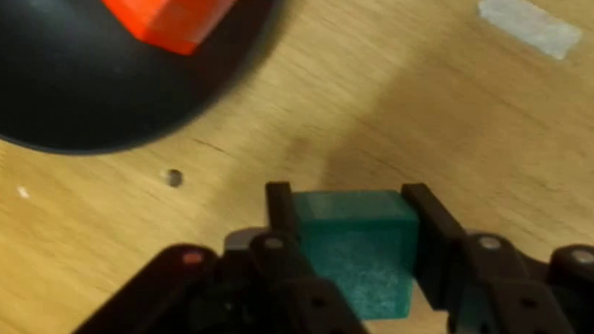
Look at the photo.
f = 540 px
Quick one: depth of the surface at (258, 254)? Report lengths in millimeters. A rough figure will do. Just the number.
120

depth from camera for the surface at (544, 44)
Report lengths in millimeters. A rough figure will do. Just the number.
224

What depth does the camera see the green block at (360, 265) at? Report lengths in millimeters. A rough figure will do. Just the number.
153

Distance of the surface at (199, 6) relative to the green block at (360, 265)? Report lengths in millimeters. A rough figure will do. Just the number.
123

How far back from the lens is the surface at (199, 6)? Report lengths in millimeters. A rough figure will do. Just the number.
212

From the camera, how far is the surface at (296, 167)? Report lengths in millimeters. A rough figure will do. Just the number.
255

